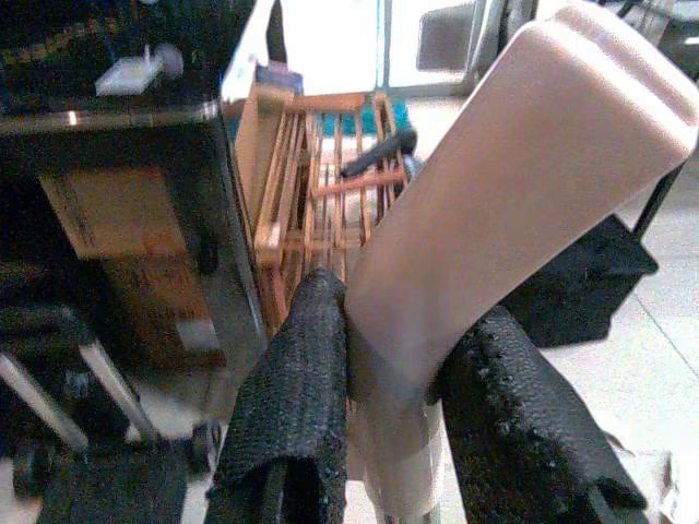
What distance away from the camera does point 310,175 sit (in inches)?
32.70

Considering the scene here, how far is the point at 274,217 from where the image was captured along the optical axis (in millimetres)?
700

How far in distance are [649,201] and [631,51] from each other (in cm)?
107.2

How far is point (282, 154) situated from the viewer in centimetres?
82.5

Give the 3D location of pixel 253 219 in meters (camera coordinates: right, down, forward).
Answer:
(-0.141, -0.058, 0.668)

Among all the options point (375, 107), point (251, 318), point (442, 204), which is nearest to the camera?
point (442, 204)

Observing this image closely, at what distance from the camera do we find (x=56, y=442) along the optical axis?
2.768 ft

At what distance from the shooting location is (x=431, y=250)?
6.6cm

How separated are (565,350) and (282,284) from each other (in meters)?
0.67

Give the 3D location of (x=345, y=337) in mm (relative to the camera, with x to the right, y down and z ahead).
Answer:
(0, 14, 78)

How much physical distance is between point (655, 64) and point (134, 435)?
0.97 m

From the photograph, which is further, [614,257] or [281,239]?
[614,257]

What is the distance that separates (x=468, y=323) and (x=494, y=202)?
0.065 ft

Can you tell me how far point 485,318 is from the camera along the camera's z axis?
0.246 feet

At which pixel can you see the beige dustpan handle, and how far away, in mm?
(513,197), 61 mm

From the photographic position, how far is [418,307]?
0.07 metres

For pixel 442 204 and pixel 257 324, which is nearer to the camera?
pixel 442 204

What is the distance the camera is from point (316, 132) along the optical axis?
3.055 feet
